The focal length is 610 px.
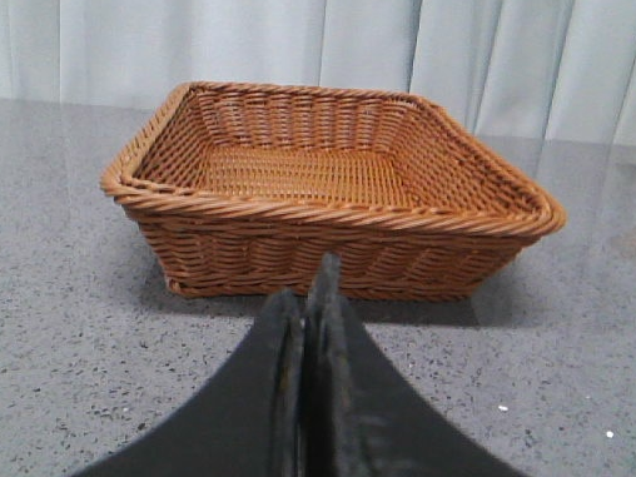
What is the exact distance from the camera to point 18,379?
264mm

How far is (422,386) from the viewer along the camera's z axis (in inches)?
11.21

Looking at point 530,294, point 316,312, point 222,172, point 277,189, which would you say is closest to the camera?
point 316,312

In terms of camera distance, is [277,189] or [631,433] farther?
[277,189]

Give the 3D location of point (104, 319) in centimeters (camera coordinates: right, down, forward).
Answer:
(-10.7, 4.1, 31.2)

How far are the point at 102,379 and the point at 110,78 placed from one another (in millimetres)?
564

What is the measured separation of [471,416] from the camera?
10.58 inches

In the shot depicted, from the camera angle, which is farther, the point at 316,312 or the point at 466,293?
the point at 466,293

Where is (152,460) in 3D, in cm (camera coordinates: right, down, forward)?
(-1.7, 2.3, 6.5)

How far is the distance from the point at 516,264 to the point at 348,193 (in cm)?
14.0

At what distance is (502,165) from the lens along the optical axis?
400 millimetres

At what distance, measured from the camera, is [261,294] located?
34.5 centimetres

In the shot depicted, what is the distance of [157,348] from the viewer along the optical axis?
0.293m

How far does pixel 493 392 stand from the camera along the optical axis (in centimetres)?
28.6

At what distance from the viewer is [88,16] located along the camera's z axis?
0.709 metres

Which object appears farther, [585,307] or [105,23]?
[105,23]

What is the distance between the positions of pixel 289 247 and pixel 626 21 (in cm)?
65.5

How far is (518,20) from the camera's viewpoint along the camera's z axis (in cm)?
74.8

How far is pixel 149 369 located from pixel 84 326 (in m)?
0.050

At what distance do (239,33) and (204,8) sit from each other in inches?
1.95

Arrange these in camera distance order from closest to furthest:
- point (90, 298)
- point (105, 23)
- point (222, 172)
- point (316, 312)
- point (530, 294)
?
point (316, 312) → point (90, 298) → point (530, 294) → point (222, 172) → point (105, 23)

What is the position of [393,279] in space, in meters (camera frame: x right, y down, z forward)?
(0.041, 0.022, 0.337)

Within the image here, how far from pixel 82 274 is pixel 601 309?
303 millimetres
